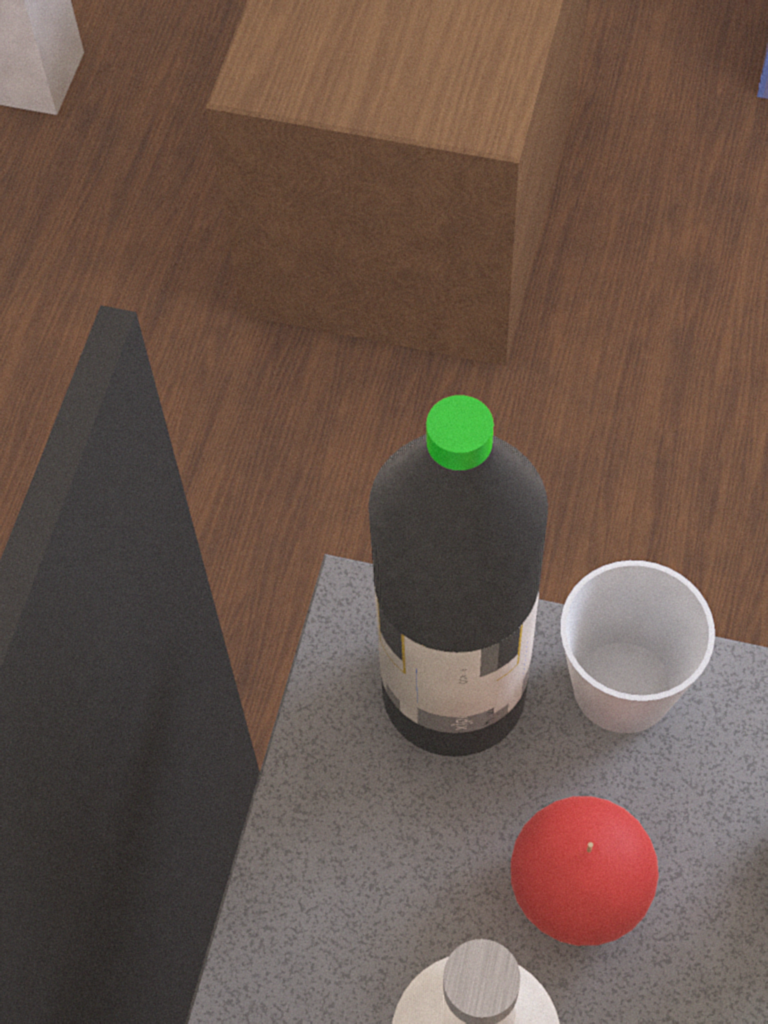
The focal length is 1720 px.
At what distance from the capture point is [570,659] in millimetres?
962

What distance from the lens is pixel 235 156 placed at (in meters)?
1.893

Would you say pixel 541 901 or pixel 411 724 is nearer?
pixel 541 901

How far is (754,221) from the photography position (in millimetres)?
2224

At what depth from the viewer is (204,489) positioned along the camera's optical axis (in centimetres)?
205.9

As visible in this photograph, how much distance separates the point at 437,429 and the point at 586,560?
125.0cm

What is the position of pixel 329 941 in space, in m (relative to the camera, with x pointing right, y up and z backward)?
(-0.031, -0.244, -0.976)

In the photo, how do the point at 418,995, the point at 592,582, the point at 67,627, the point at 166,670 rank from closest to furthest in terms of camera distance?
the point at 418,995 → the point at 67,627 → the point at 592,582 → the point at 166,670

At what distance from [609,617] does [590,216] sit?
4.242 ft

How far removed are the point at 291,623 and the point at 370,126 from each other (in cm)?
56.5

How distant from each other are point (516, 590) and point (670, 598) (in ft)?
0.604

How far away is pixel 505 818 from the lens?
1.007 metres

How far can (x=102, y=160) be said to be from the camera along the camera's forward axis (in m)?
2.302

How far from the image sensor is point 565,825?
3.052 feet

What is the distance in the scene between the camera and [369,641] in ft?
3.488

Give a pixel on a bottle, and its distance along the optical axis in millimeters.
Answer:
[456, 580], 819 millimeters

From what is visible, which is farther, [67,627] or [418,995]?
[67,627]

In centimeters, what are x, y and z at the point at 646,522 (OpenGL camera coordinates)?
(30.8, -1.2, -202.2)
